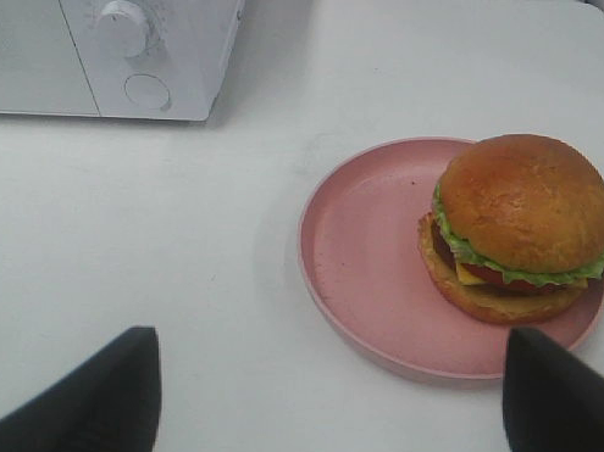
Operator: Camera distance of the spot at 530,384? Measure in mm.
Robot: 107 millimeters
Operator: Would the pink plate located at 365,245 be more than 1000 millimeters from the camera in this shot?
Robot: nope
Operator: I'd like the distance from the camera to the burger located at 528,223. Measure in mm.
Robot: 347 millimeters
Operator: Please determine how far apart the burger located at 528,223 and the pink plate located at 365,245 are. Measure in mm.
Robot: 131 millimeters
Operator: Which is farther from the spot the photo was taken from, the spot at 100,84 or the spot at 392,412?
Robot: the spot at 100,84
